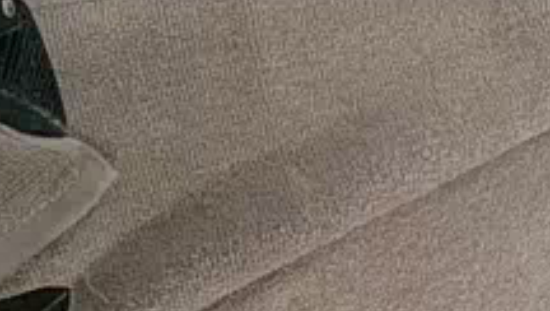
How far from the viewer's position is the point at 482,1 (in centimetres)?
25.4

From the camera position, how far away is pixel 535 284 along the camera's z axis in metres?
0.263

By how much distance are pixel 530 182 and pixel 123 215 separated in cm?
18.7

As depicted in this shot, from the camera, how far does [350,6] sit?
237mm

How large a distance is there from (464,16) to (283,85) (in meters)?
0.089

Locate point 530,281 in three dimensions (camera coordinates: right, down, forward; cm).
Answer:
(12.3, 6.1, 26.2)

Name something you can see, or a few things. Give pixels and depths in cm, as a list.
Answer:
- towel [16,205]: 20.3 cm

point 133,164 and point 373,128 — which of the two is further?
point 373,128

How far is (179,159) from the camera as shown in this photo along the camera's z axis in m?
0.218

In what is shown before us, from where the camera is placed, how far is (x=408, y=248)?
245 mm

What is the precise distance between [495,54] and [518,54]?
0.011 meters

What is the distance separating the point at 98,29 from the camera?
0.689 ft

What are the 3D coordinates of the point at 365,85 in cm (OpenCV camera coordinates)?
(3.8, -2.9, 23.9)

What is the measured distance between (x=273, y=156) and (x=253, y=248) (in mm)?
39

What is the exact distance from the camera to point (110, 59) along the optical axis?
21.1 centimetres

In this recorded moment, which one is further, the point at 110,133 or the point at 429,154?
the point at 429,154

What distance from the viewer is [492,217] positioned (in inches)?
10.10
